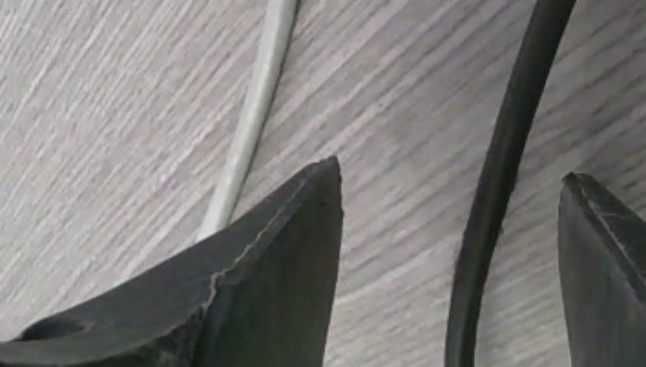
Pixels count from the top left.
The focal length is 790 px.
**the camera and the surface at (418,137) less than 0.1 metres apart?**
No

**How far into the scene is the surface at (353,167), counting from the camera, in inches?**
It's about 7.4 inches away.

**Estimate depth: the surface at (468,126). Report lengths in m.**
I'd estimate 0.163 metres.

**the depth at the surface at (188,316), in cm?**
I'd say 8.5 centimetres.

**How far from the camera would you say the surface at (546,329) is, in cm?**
16.7 centimetres or so.

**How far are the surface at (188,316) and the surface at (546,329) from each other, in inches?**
It comes to 4.1 inches.

